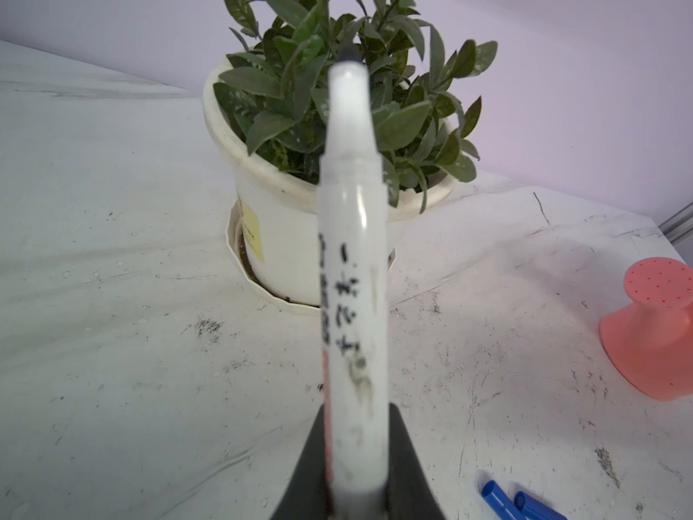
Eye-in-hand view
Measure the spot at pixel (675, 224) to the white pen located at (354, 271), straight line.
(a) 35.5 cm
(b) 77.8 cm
b
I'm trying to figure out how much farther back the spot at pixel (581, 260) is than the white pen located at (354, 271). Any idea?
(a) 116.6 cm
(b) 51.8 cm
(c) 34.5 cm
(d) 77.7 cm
c
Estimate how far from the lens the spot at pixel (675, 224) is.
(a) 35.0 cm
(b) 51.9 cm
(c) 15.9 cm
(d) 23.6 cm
b
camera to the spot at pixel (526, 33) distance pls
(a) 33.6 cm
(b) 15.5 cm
a
